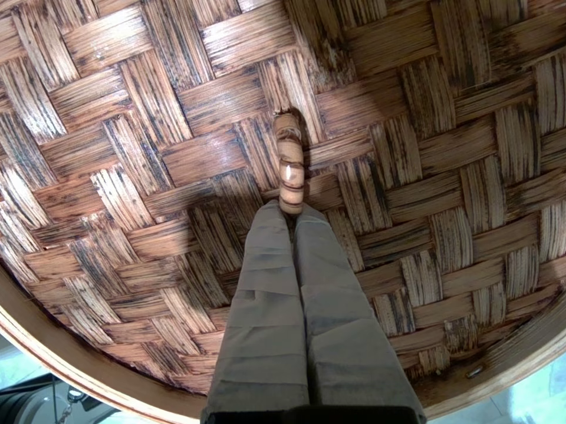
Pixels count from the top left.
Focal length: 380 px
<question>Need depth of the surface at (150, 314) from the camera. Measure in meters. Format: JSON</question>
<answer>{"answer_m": 0.153}</answer>
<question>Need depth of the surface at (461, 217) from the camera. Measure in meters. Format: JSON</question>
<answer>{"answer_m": 0.137}</answer>
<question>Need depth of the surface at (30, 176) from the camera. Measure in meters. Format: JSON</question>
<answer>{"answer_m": 0.127}</answer>
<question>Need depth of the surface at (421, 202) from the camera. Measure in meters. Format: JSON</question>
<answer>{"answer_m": 0.133}</answer>
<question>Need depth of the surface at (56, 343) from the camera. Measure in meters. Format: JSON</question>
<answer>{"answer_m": 0.156}</answer>
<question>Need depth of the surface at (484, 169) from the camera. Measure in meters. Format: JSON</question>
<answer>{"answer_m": 0.130}</answer>
